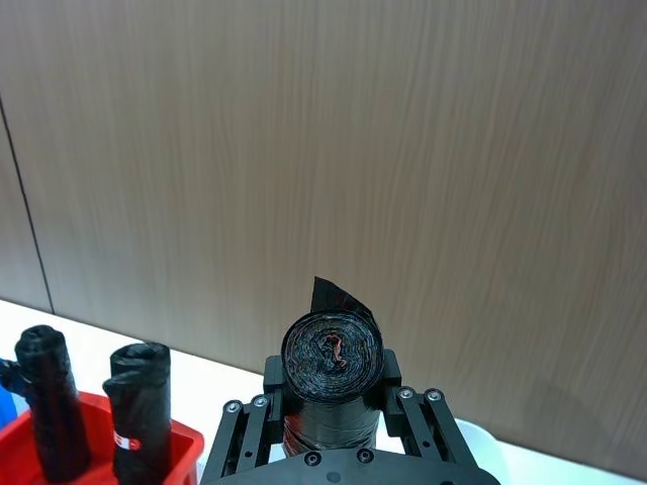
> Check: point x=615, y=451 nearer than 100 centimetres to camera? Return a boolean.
true
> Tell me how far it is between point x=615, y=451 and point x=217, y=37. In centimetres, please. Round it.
60 centimetres
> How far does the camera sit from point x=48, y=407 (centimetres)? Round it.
35 centimetres
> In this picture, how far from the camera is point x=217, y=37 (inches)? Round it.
16 inches
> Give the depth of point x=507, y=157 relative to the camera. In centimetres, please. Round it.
35 centimetres
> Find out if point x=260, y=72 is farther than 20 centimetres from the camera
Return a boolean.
true
